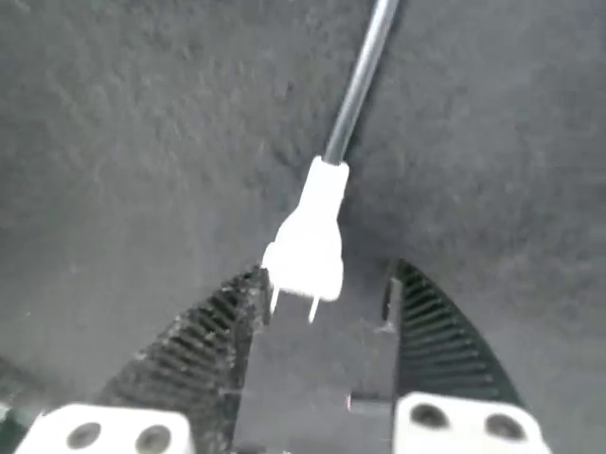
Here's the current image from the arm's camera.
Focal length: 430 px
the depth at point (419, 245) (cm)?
14 cm.
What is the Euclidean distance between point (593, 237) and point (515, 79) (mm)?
I'd say 58 mm.
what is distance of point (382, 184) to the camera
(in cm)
That's 13 cm.
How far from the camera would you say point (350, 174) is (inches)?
Around 5 in.
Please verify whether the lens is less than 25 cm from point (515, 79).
yes
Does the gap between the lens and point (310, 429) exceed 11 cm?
yes
